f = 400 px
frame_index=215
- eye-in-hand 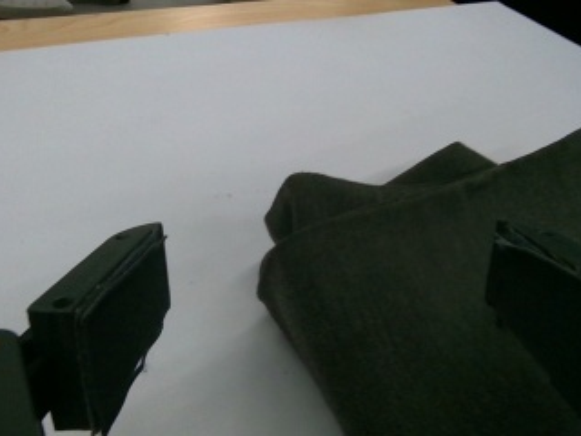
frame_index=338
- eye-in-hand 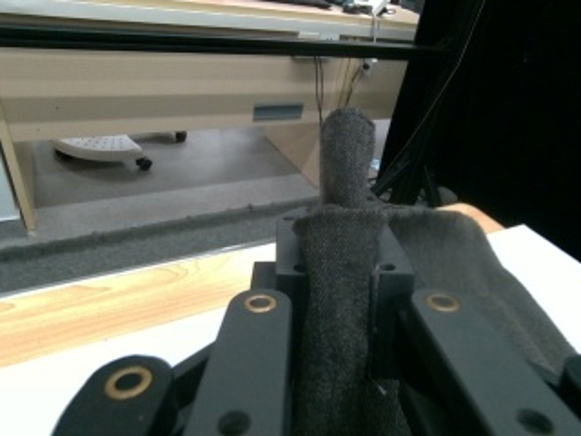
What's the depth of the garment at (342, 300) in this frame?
Approximately 3.3 in.
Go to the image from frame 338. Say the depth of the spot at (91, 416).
It's roughly 2.0 in from the lens.
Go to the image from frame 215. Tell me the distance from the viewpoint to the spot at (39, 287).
Approximately 6.0 in.
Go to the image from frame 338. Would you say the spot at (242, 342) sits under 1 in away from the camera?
No
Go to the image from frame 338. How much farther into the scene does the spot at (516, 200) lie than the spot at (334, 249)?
by 53.5 in
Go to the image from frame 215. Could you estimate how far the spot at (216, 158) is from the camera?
The spot at (216, 158) sits about 8.5 in away.
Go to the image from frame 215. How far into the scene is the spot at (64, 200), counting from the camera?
Roughly 7.1 in.
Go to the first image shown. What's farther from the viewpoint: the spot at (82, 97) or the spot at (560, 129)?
The more distant is the spot at (560, 129).
